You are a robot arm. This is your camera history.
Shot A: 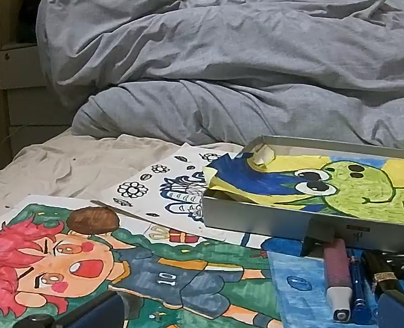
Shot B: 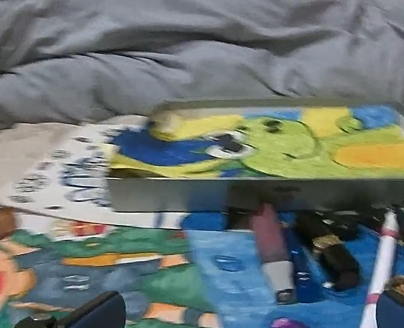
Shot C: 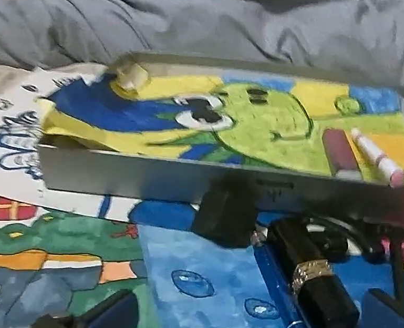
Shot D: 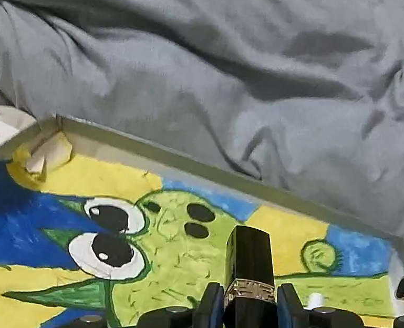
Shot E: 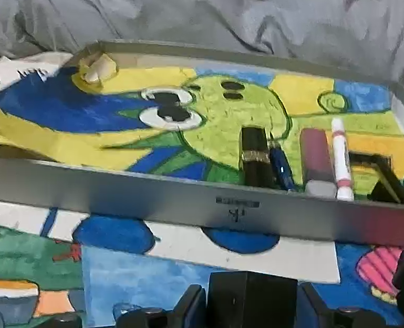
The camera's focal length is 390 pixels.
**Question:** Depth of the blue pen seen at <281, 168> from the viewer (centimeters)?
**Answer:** 27.0 cm

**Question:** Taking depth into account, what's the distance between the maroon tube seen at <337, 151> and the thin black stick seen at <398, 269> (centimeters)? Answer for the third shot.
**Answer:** 13.1 cm

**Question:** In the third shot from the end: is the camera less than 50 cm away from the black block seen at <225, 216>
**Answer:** Yes

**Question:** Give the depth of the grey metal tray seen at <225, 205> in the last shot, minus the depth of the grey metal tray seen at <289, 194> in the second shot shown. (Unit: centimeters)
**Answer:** -11.5 cm

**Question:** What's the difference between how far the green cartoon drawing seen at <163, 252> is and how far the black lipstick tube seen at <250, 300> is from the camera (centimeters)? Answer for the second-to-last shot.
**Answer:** 15.1 cm

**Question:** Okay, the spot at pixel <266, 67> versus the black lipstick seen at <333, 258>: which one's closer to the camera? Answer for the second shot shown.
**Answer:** The black lipstick seen at <333, 258>

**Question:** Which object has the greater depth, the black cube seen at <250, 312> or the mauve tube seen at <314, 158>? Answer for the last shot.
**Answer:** The mauve tube

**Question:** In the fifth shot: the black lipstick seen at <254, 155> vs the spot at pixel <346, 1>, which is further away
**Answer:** The spot at pixel <346, 1>

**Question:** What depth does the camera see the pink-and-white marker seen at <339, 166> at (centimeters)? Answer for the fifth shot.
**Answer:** 27.9 cm

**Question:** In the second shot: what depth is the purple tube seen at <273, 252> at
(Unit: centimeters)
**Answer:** 27.2 cm

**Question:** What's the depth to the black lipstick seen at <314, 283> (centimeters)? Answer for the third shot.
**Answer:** 18.5 cm

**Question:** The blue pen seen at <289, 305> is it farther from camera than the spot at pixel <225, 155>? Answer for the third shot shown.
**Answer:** No

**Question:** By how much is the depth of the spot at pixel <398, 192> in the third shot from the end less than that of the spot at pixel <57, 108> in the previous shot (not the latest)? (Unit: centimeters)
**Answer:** 12.1 cm

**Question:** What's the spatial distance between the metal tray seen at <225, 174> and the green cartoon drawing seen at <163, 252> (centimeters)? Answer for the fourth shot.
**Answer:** 10.1 cm

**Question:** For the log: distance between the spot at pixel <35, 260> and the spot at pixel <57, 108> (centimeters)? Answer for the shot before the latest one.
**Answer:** 17.3 cm

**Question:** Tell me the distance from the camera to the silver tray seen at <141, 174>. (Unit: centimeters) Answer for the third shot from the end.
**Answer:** 26.0 cm

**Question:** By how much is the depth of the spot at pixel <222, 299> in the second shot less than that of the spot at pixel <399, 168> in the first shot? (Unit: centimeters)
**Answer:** 29.7 cm

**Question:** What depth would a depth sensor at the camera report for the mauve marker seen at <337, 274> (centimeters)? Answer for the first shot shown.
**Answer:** 30.8 cm

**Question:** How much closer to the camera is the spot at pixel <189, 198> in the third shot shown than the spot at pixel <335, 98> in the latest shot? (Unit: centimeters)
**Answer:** 14.5 cm

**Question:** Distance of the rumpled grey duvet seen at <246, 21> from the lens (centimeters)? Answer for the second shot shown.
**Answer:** 58.6 cm

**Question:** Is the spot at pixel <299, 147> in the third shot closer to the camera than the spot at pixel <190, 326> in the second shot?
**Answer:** No

